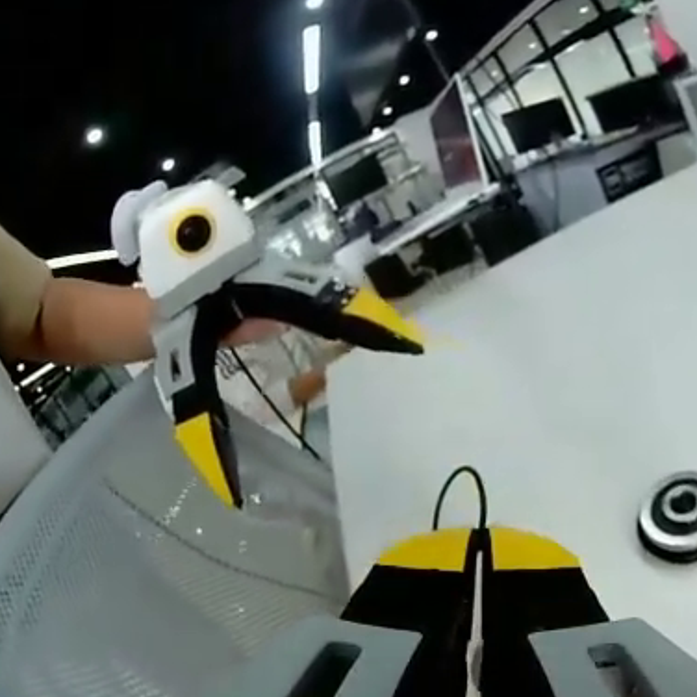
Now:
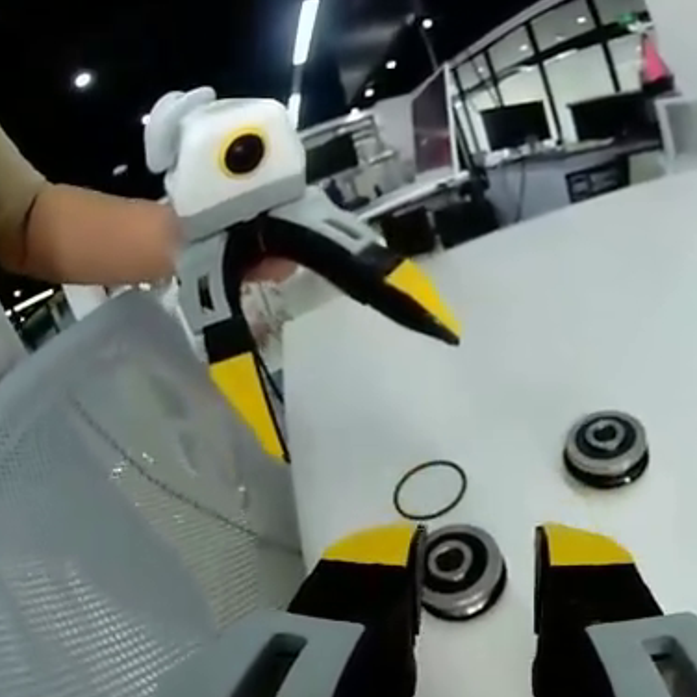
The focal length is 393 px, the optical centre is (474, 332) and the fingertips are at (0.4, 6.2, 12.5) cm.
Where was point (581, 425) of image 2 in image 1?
[656, 493]
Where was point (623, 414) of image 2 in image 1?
out of view
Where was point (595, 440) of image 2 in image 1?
[673, 512]
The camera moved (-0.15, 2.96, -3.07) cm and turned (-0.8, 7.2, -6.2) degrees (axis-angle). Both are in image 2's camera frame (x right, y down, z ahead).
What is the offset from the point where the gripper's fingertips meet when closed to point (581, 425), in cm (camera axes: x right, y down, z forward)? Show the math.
Match in image 1: (656, 493)
Lens distortion: too large to triangulate
Depth ≈ 19.7 cm
Right of the camera ≈ 5.6 cm
Down from the camera ≈ 4.9 cm
Offset = (right, down, depth) - fingertips = (5.6, 4.9, 19.7) - (0.4, 6.2, 12.5) = (5.2, -1.3, 7.2) cm
If I closed now, would that point be between the fingertips? no
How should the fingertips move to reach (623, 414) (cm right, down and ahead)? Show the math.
Match in image 1: out of view, so can't triangulate
Depth ≈ 19.4 cm
Right of the camera ≈ 7.9 cm
Down from the camera ≈ 4.3 cm
Offset = (right, down, depth) - fingertips = (7.9, 4.3, 19.4) - (0.4, 6.2, 12.5) = (7.5, -1.9, 6.9) cm
If I closed now, would that point be between the fingertips? no
